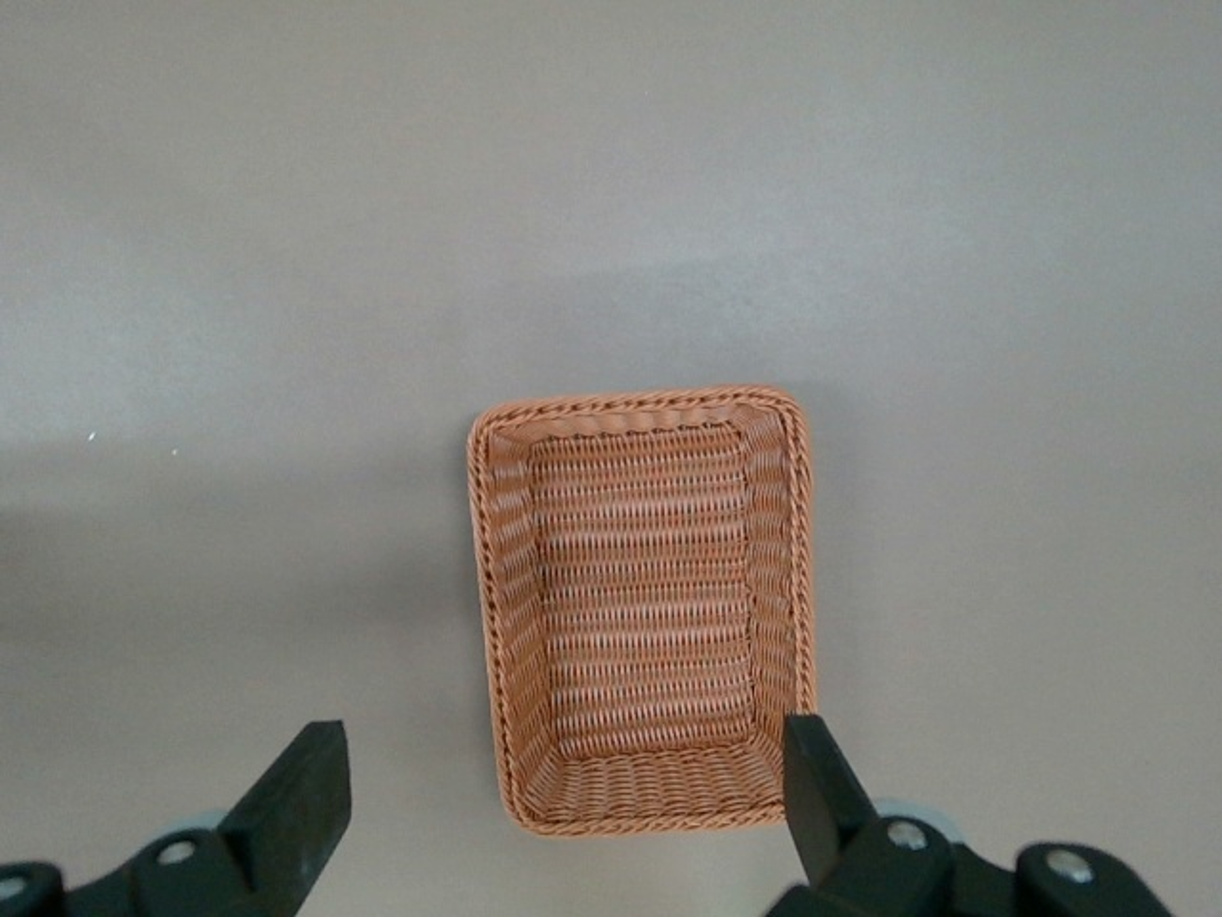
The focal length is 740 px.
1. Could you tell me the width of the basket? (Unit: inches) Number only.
9.6
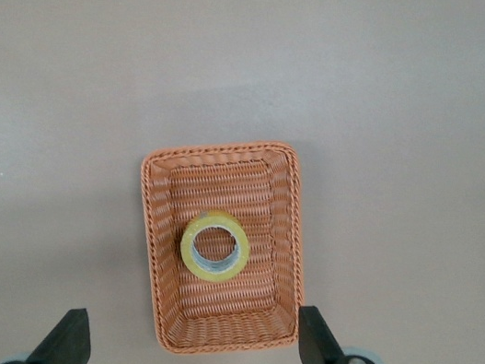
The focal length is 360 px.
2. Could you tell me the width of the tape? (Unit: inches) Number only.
4.5
